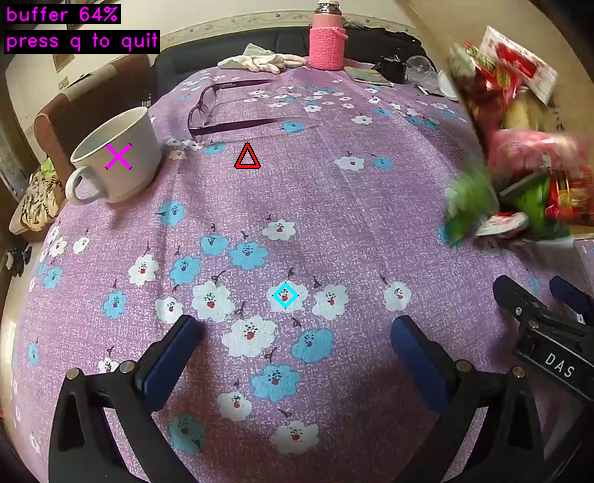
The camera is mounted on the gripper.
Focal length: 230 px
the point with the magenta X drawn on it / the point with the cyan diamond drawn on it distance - 165 mm.
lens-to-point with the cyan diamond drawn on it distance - 123 mm.
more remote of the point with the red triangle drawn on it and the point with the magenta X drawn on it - The point with the red triangle drawn on it.
